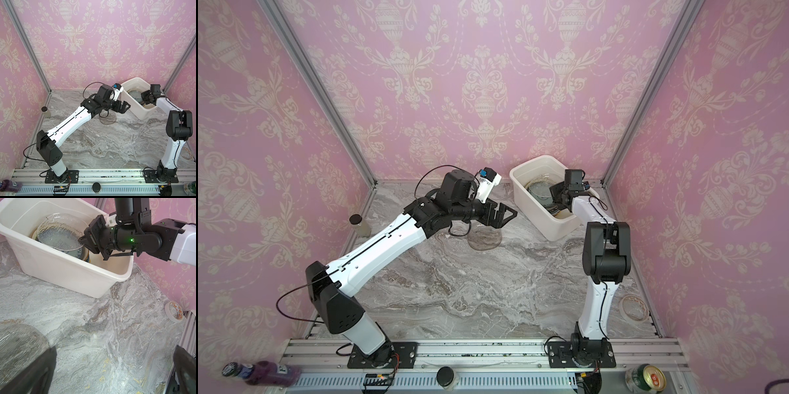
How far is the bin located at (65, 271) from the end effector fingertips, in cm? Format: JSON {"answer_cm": 28.0}
